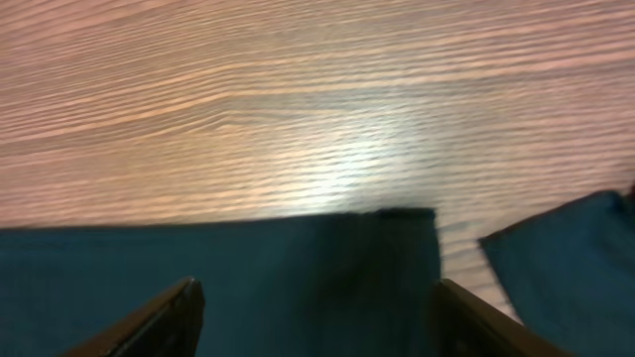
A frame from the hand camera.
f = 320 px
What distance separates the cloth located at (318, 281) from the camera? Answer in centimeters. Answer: 20.8 cm
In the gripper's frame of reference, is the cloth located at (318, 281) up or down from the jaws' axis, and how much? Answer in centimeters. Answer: Down 7.6 cm
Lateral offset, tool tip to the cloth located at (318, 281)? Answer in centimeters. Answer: Right 0.2 cm
